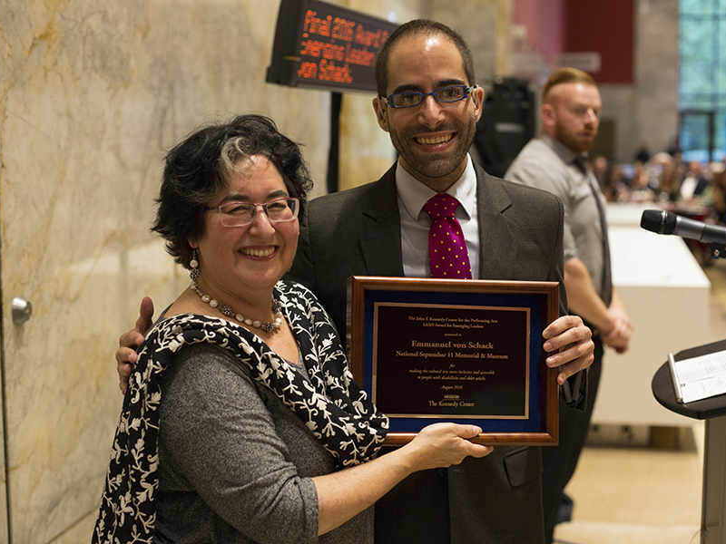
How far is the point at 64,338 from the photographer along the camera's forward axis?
268 centimetres

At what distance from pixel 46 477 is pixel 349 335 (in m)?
1.48

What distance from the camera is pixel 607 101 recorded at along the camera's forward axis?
79.3 ft

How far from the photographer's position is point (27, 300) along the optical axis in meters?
2.45

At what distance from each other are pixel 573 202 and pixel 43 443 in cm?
257

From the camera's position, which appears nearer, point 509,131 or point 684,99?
point 509,131

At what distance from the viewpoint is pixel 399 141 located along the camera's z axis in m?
1.94

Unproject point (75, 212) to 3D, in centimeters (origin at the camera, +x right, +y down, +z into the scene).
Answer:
(-98, -20, 271)

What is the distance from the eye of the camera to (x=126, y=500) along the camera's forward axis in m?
1.42

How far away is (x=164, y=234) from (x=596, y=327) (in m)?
2.66

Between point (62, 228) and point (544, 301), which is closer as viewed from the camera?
point (544, 301)

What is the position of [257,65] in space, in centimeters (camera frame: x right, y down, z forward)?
(-60, -118, 451)

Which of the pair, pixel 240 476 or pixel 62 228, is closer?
pixel 240 476

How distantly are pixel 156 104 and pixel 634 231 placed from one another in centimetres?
566

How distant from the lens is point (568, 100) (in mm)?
3987

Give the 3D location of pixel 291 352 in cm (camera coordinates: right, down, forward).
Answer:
(-15, 17, 162)

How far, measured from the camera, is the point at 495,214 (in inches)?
78.5

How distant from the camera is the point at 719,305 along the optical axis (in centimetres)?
1016

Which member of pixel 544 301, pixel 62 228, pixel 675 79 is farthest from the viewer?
pixel 675 79

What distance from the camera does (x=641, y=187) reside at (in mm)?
16876

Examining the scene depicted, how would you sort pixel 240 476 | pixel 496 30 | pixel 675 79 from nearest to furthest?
pixel 240 476 < pixel 496 30 < pixel 675 79

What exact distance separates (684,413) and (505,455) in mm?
486

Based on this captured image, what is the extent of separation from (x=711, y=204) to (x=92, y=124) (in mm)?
13051
